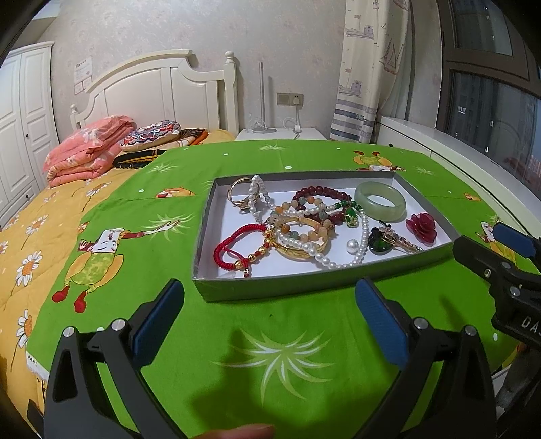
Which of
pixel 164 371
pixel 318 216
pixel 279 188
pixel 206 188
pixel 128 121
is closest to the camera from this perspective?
pixel 164 371

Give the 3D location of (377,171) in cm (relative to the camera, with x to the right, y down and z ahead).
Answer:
(17.3, -8.1, 29.5)

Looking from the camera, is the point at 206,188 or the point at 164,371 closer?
the point at 164,371

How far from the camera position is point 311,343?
0.134 m

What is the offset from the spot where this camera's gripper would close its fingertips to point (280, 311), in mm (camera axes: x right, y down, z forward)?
(9, 37, 27)

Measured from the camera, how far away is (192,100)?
3.787 feet

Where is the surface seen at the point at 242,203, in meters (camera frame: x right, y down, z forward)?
(-0.035, -0.024, 0.265)

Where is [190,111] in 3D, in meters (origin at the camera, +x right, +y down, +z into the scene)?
(-0.534, -0.752, 1.201)

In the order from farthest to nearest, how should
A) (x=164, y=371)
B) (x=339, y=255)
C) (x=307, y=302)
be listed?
(x=339, y=255), (x=307, y=302), (x=164, y=371)

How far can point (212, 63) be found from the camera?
40.67 inches

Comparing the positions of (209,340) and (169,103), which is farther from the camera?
(169,103)

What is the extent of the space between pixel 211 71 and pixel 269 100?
453 mm

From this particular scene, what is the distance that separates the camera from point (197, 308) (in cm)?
15.9

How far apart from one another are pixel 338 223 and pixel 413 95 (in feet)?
3.338

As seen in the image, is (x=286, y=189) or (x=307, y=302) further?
(x=286, y=189)

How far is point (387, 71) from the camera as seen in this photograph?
621mm

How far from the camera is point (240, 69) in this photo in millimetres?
1072

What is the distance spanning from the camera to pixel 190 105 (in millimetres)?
1172

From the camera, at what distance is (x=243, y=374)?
0.116 metres

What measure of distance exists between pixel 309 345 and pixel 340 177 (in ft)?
0.779

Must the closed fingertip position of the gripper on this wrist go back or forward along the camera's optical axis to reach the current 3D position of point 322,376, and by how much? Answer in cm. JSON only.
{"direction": "back", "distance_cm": 1.8}

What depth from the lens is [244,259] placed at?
0.630 feet

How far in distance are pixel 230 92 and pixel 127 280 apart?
1.307m

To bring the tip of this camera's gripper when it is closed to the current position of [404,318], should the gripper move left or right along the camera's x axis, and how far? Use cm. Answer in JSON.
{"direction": "right", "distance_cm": 5.8}

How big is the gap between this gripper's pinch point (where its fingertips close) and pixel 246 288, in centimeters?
3.0

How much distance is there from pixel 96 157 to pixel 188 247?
1.211 metres

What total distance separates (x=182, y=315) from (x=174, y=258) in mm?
70
